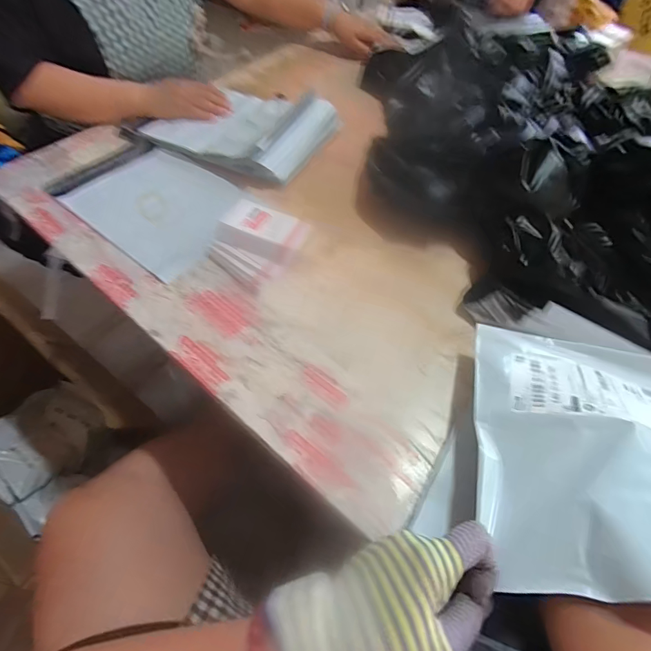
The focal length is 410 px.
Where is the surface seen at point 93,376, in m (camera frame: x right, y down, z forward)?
(-0.416, 0.091, 0.733)

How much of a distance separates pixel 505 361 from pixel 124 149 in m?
0.69

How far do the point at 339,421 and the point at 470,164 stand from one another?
36.6 cm

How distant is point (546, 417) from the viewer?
0.33 m

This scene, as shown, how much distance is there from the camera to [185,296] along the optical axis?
517mm

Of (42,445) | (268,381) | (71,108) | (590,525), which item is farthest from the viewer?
(42,445)

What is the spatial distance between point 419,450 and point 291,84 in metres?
0.81

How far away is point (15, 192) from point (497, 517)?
75.7 cm

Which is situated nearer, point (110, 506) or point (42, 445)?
point (110, 506)

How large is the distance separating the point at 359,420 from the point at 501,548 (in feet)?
0.58

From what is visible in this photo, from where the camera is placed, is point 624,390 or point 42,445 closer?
point 624,390

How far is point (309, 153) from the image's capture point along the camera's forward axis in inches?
26.86

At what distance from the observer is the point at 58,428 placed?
101.6 cm

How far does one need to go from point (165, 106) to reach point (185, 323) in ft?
1.69

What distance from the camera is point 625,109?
2.146 feet

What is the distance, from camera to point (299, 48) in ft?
2.97

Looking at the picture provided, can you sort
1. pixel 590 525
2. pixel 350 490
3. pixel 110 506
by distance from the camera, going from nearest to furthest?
1. pixel 590 525
2. pixel 350 490
3. pixel 110 506

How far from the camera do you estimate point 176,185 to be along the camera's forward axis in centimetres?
63.6

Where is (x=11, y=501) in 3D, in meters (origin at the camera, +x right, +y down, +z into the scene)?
(-0.651, 0.365, 0.846)

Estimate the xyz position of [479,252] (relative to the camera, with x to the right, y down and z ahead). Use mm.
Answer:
(197, -93, 524)

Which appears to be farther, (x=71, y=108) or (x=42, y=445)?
(x=42, y=445)

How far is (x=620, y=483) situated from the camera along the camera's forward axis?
281 millimetres

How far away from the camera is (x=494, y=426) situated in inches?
13.46
